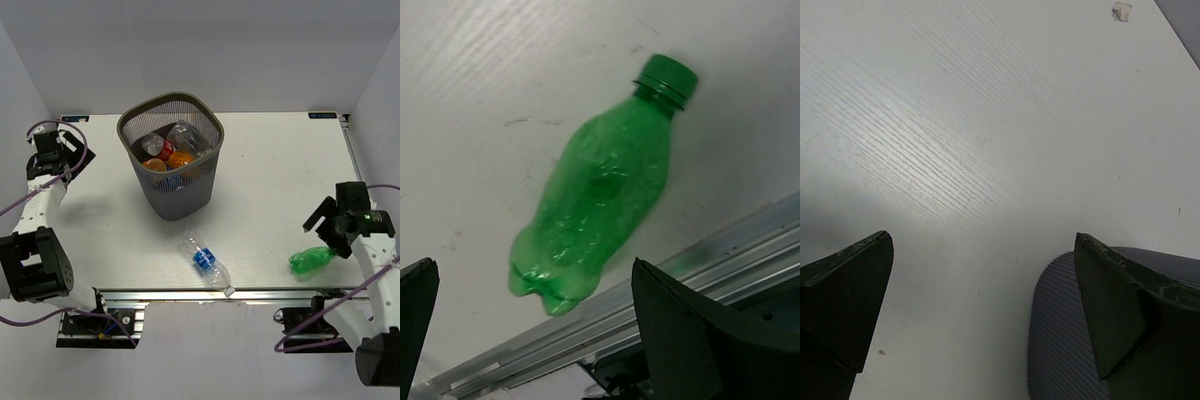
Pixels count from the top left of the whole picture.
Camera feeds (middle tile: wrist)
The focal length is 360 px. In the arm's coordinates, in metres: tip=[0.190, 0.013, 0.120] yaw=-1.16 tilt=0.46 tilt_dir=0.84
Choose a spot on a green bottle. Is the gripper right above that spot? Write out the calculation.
Green bottle: at (600, 198)
Where the gripper would land: (560, 211)
Error right in the image ≈ 0.021 m
Error up in the image ≈ 0.010 m
Image right, in the arm's axes = (cos(yaw), sin(yaw)) = (cos(-1.16), sin(-1.16)) = (0.399, -0.917)
Image up, in the arm's axes = (-sin(yaw), cos(yaw)) = (0.917, 0.399)
Move = error right * image right + error up * image up = 0.021 * (0.399, -0.917) + 0.010 * (0.917, 0.399) = (0.018, -0.015) m
New position = tip + move = (0.190, 0.013) + (0.018, -0.015) = (0.208, -0.002) m
Length of the move = sqrt(0.018^2 + (-0.015)^2) = 0.023 m
Lined up (within 0.02 m)? 0.023 >= 0.02, so no
